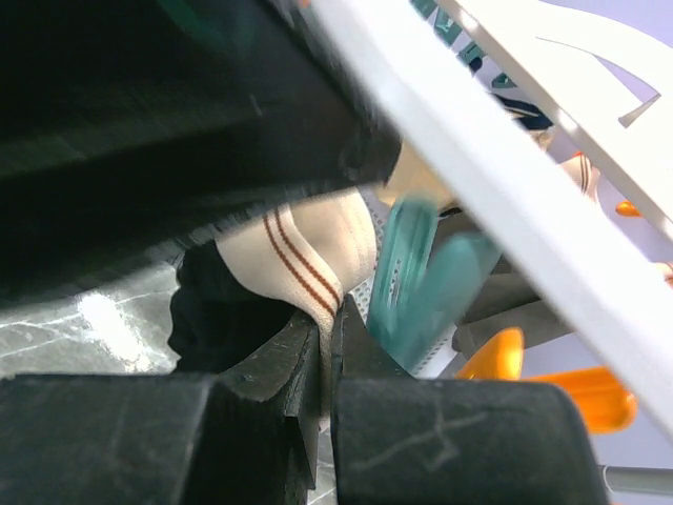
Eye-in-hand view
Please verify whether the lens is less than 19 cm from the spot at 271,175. Yep
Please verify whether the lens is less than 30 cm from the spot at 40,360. Nope
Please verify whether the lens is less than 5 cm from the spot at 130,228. Nope
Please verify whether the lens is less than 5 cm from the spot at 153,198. Nope
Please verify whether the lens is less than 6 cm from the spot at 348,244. Nope
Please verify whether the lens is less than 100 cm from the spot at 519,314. Yep
